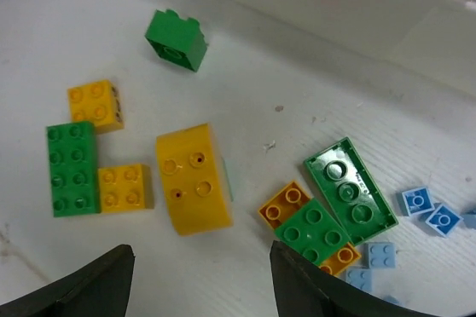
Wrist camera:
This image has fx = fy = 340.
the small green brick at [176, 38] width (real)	4.1 cm
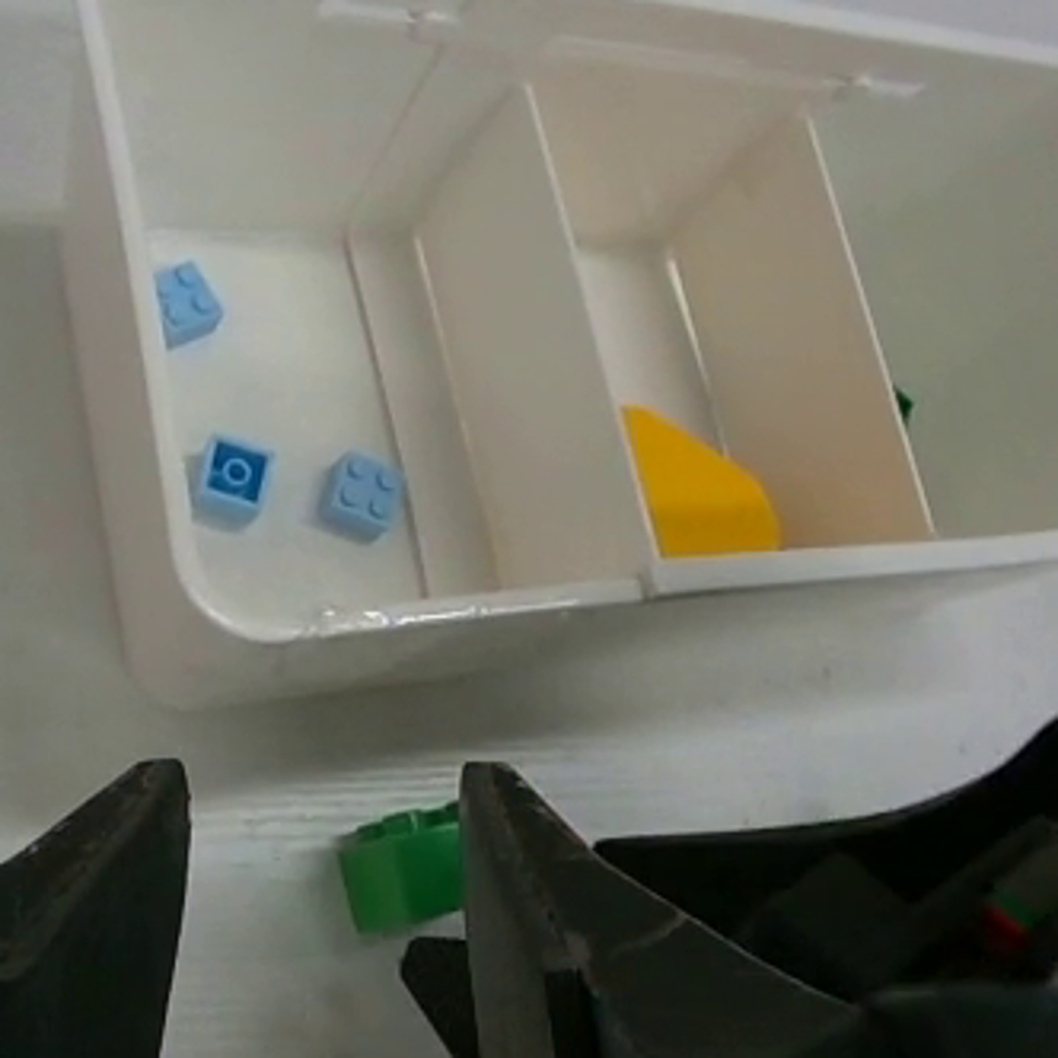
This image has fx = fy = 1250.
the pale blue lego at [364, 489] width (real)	2.0 cm
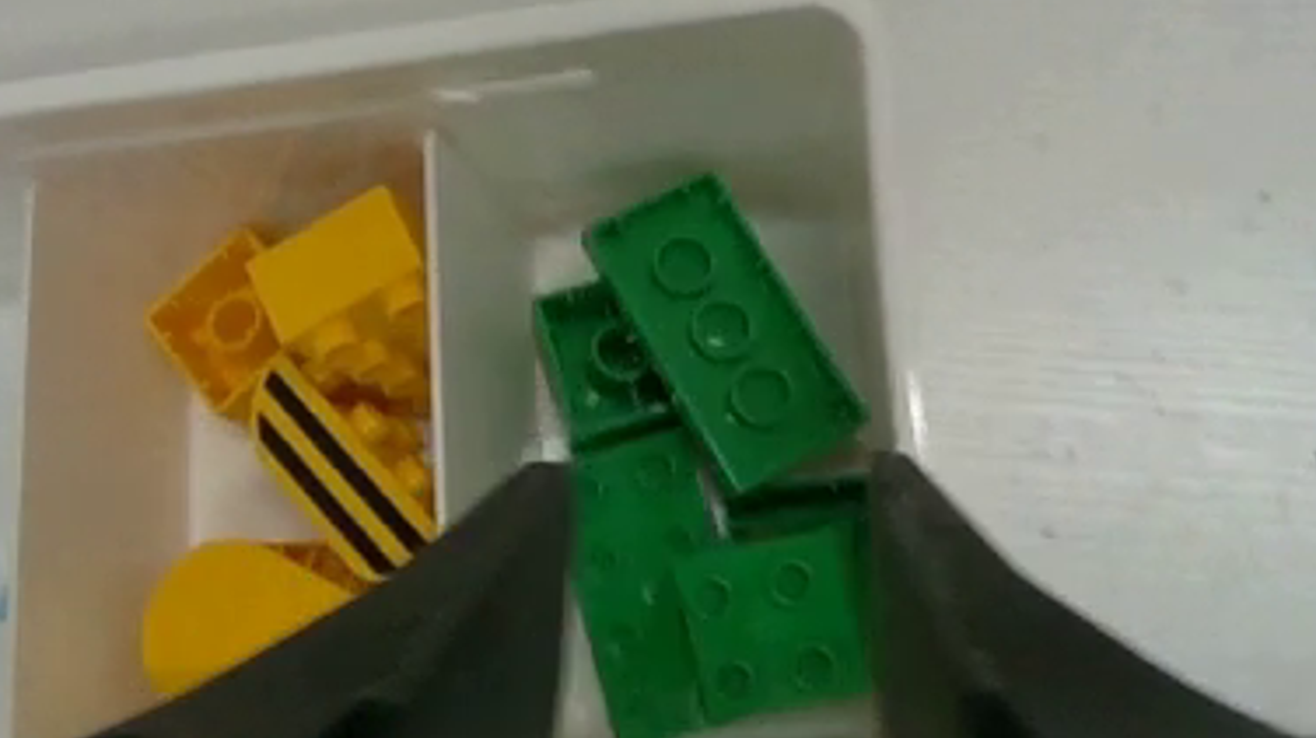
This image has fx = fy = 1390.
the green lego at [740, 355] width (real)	3.2 cm
